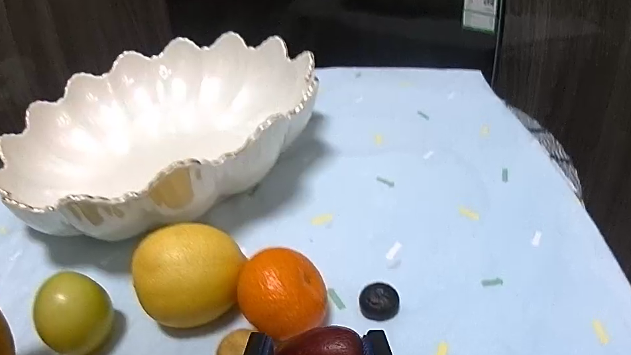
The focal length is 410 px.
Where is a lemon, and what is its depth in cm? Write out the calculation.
Location: (185, 269)
Opposite edges: (188, 223), (188, 327)
Apparent size = 327 - 223 = 104 px
Physical size ≈ 5.2 cm
Distance from the camera = focal length × physical size / apparent size = 410 × 5.2 / 104 = 20.5 cm
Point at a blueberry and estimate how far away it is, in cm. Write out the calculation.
Location: (377, 301)
Opposite edges: (358, 301), (399, 301)
Apparent size = 399 - 358 = 41 px
Physical size ≈ 2.1 cm
Distance from the camera = focal length × physical size / apparent size = 410 × 2.1 / 41 = 21.0 cm
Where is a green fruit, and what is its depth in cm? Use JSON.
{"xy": [71, 304], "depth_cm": 18.0}
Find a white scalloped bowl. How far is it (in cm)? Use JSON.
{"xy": [142, 145], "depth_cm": 35.6}
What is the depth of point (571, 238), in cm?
22.8
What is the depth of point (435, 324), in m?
0.200
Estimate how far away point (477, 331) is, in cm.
19.3
